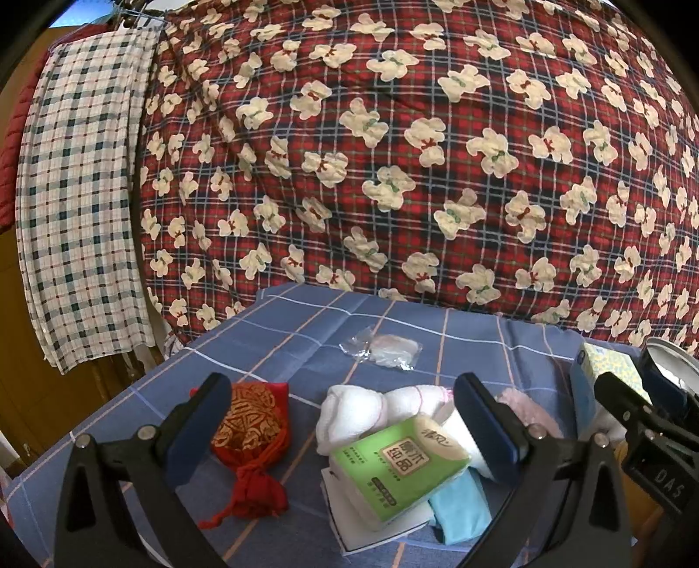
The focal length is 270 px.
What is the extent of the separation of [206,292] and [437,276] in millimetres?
523

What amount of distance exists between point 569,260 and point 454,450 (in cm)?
37.5

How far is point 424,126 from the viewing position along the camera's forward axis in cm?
30.8

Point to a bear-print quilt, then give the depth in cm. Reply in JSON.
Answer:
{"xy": [415, 166], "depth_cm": 33.5}

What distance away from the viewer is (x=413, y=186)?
35.2cm

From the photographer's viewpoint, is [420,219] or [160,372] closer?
[160,372]

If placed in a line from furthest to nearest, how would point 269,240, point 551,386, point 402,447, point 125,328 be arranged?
point 125,328, point 269,240, point 551,386, point 402,447

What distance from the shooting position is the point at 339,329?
35.2 cm

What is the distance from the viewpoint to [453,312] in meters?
0.402

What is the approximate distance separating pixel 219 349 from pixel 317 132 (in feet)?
1.134

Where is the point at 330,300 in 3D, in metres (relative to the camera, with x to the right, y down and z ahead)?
(-0.019, 0.003, 0.433)

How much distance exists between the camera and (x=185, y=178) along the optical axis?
0.486 metres

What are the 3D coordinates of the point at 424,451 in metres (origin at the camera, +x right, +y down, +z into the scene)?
(0.046, 0.084, 0.125)

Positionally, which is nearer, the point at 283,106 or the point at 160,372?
the point at 160,372

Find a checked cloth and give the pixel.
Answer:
(79,210)

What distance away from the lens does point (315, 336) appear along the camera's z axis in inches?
12.90

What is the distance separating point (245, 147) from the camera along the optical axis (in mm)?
416

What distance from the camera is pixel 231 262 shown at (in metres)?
0.546

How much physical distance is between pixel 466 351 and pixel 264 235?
16.45 inches
